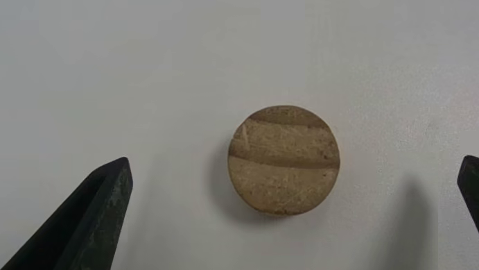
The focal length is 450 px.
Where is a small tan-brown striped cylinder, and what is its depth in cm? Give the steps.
Position in the image: (283, 159)
Endpoints: (228, 160), (339, 160)
Apparent size = 339 - 228 = 111 px
Real size ≈ 3.2 cm
Depth = focal length · real size / apparent size = 450 · 3.2 / 111 = 13.0 cm
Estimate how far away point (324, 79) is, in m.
0.151
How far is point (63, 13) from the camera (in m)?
0.157
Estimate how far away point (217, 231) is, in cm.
14.9
